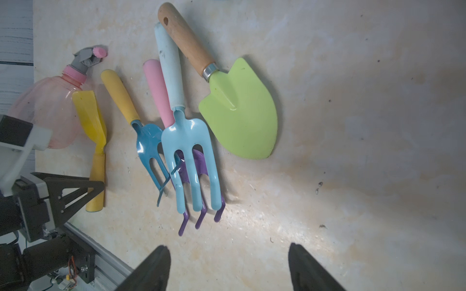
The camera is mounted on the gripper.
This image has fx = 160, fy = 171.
[request] If I want to set a napkin beside the rakes @ [188, 141] on the side facing the pink spray bottle @ [45, 108], which side of the rakes @ [188, 141] is that in the image, right or left?
[reply] Left
[request] Moving from the pink spray bottle @ [45, 108] to the rakes @ [188, 141], does the horizontal pixel coordinate increase?
[reply] Yes
